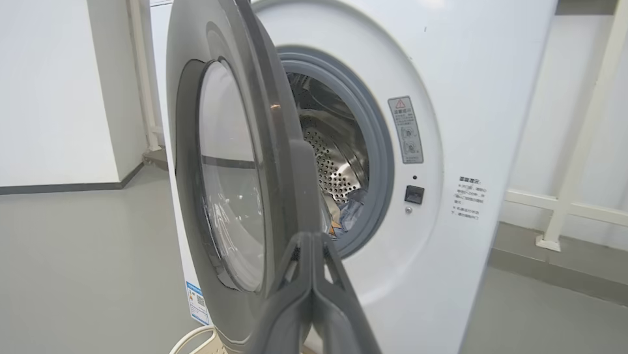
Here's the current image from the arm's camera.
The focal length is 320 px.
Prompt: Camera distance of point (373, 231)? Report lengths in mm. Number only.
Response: 429

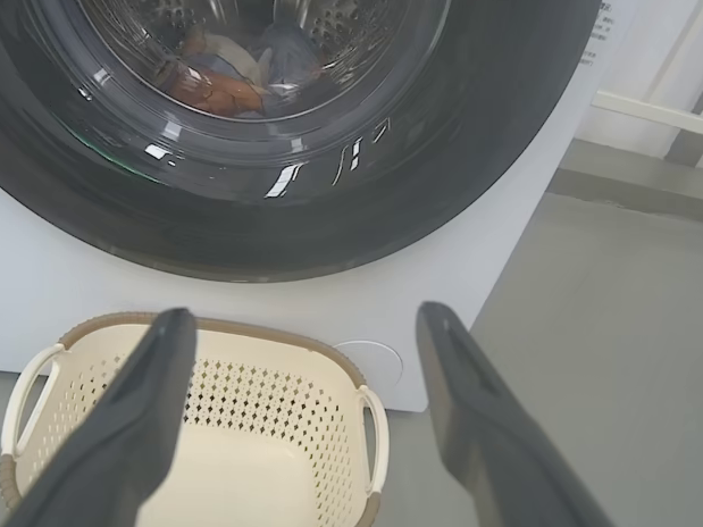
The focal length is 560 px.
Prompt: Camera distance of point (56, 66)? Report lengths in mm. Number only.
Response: 366

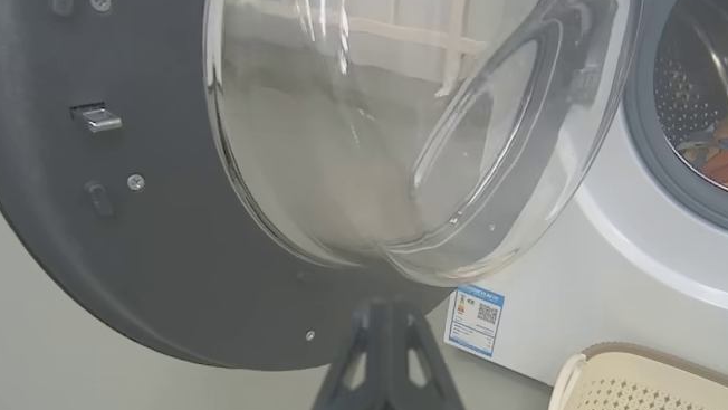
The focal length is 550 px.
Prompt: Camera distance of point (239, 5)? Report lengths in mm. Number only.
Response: 213

